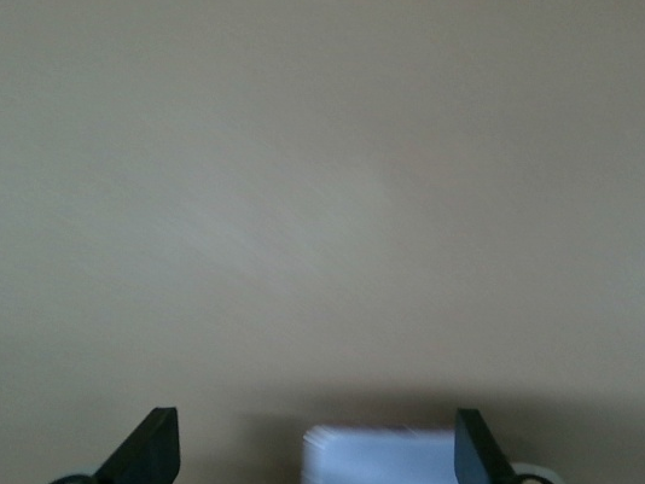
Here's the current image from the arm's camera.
1. Please give distance of the pale pink-lavender flip phone seen at <379, 479> from the spot at pixel <100, 295>.
144 millimeters
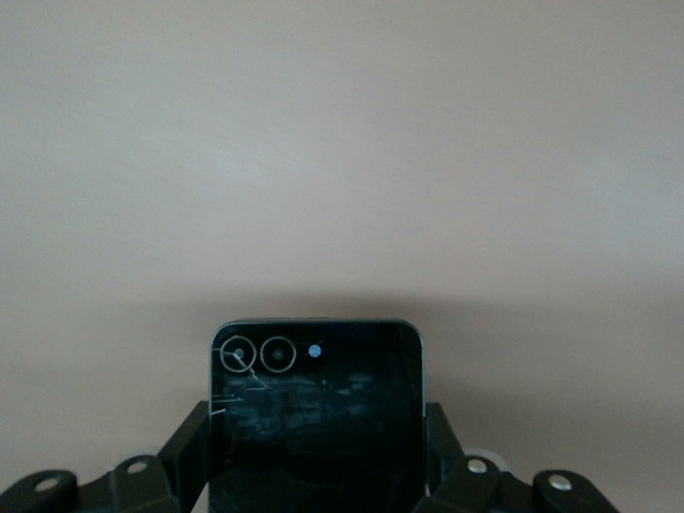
2. Please give distance of the spot at pixel <146, 198> from the small square black flip phone seen at <317, 413>.
153 millimeters
